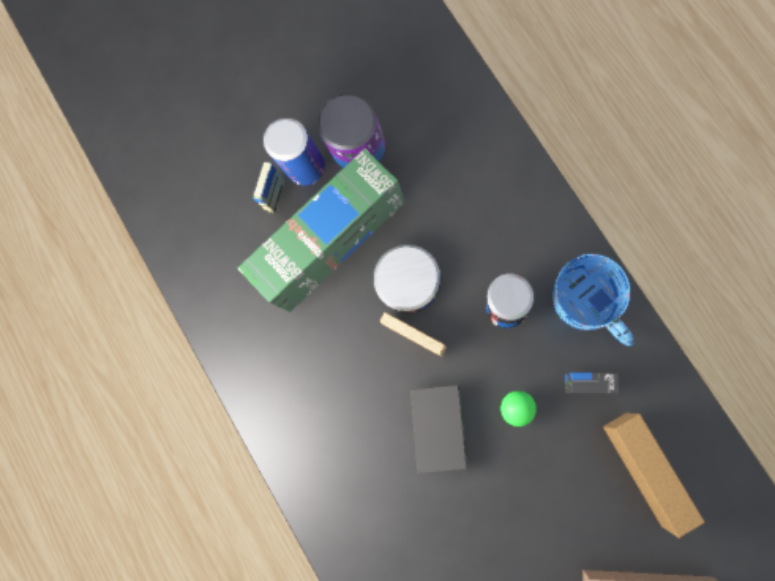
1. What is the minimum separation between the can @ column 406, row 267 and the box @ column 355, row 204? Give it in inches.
1.4
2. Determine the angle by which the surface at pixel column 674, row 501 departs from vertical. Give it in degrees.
90
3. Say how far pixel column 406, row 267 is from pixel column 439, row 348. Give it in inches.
4.5
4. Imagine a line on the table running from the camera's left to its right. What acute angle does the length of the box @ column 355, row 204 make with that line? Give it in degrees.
44
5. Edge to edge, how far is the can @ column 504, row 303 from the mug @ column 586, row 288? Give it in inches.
1.2
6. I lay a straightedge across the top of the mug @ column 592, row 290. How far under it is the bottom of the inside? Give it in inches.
3.1
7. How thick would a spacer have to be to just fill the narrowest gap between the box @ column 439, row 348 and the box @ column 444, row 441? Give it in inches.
1.5
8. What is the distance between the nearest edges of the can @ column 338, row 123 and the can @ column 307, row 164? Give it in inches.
0.5
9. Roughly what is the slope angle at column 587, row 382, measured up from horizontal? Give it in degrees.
0
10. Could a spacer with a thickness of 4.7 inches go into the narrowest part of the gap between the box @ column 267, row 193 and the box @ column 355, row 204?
No
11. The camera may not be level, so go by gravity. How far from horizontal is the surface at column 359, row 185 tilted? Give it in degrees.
0
